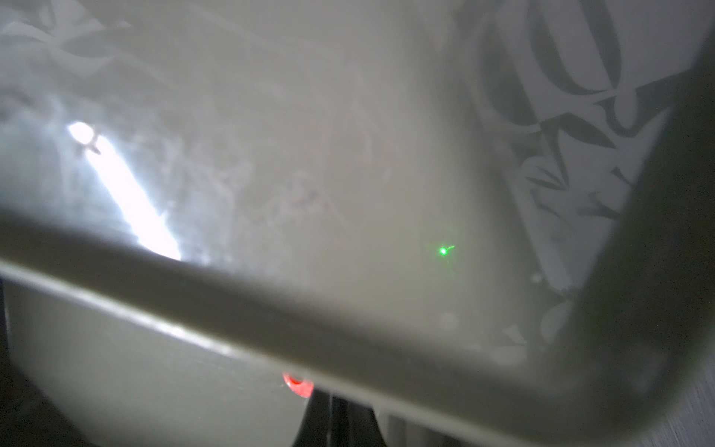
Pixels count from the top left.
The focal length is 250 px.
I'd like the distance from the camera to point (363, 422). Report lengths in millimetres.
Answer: ~68 millimeters
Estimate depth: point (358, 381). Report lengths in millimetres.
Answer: ~123 millimeters
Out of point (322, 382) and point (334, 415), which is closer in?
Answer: point (334, 415)
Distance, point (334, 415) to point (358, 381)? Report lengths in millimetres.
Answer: ~52 millimeters
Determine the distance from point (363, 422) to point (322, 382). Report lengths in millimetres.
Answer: ~53 millimeters
